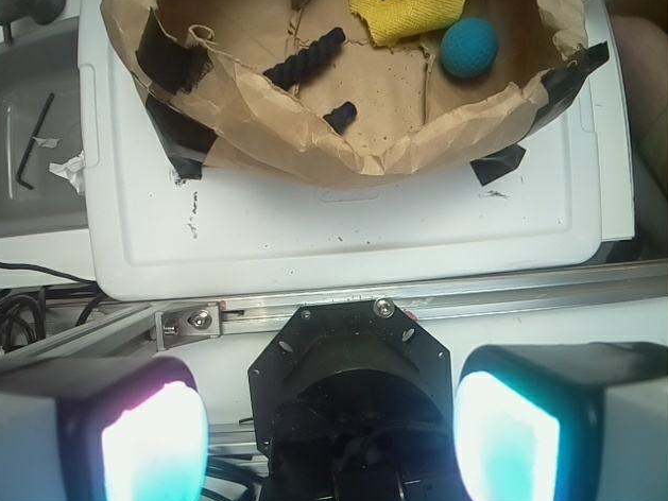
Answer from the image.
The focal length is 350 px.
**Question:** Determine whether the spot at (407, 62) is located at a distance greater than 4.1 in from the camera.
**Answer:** yes

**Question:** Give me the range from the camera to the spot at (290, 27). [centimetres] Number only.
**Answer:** 25.1

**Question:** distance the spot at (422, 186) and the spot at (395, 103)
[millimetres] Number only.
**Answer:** 64

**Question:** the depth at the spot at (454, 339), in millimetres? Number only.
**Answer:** 265

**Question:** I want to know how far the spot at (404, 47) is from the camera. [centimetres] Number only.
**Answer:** 25.9

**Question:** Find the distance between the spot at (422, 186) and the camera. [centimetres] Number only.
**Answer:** 26.4

